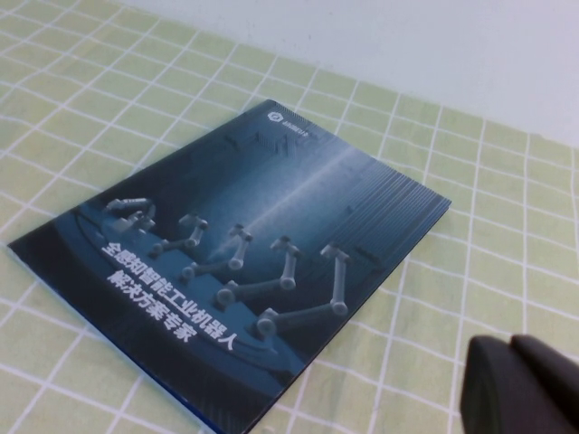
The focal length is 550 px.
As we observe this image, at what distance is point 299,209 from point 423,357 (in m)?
0.155

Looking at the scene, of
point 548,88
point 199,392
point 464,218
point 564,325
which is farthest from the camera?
point 548,88

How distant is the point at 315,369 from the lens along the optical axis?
0.361 meters

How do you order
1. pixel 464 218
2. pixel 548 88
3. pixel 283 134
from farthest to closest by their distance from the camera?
pixel 548 88 → pixel 283 134 → pixel 464 218

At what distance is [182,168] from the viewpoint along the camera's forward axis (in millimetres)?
466

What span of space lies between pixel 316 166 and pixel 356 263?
11.4 cm

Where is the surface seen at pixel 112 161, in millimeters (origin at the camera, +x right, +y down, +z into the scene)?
(-147, -57, 462)

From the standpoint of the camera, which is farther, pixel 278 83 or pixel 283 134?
pixel 278 83

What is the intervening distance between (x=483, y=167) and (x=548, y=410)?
0.493m

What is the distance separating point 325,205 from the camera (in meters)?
0.466

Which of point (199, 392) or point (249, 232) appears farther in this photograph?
point (249, 232)

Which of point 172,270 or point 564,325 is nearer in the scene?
point 172,270

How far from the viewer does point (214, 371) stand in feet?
1.133

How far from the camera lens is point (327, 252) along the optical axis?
16.91 inches

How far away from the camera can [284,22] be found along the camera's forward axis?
610 millimetres

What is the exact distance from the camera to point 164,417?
32.4 cm

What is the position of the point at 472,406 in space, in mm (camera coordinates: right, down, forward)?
(38, 36, 113)

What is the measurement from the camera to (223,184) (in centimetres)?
46.2

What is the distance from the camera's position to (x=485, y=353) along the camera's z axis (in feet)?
0.350

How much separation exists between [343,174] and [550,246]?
0.626 ft

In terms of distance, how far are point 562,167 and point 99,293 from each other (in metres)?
0.464

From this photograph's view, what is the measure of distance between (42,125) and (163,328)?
23.4 cm

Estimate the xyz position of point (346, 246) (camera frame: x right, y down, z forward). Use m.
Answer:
(0.046, 0.014, 0.438)
